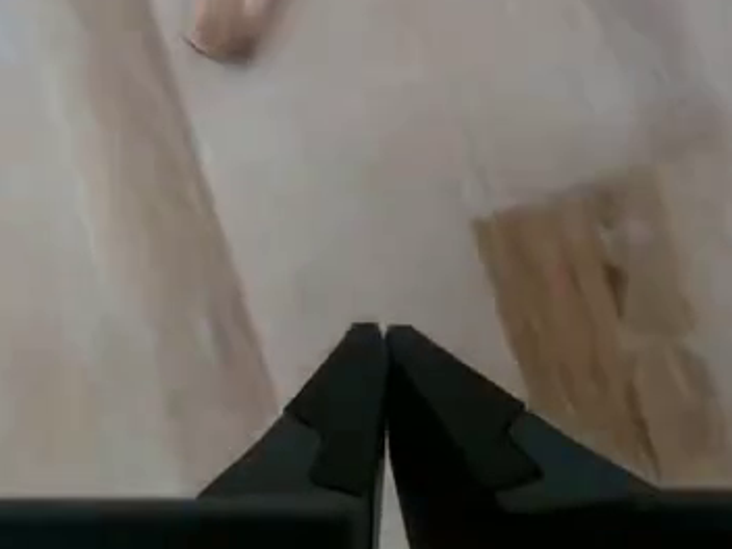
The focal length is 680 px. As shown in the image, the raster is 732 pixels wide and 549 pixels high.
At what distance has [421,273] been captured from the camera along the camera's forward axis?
12.2 cm

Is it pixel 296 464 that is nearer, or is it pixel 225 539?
pixel 225 539

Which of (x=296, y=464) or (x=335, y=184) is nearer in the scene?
(x=296, y=464)

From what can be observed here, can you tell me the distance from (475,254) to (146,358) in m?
0.073

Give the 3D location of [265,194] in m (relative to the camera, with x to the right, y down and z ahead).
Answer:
(-0.020, -0.016, 0.130)

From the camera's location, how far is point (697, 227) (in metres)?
0.108

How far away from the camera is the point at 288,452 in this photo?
0.065m

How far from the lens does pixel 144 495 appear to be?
0.474 feet

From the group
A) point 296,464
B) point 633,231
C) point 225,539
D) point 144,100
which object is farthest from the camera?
point 144,100

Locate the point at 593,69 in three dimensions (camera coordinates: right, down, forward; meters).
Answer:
(0.037, -0.033, 0.110)

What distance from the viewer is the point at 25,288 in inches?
5.94

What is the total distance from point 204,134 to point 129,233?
0.028 metres

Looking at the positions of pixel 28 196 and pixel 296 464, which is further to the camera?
pixel 28 196

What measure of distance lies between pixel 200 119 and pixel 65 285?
0.050 metres

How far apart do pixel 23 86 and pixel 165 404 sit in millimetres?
79

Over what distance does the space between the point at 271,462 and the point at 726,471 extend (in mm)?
81

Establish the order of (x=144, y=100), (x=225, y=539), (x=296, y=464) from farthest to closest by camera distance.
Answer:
(x=144, y=100) > (x=296, y=464) > (x=225, y=539)

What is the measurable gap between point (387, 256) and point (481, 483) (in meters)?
0.065

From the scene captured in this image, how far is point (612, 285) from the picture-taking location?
112mm

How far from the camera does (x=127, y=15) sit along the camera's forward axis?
0.448ft

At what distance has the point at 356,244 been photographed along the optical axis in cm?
12.5

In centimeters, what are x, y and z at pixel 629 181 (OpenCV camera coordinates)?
(4.2, -1.5, 11.0)

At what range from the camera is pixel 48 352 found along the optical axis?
150 mm
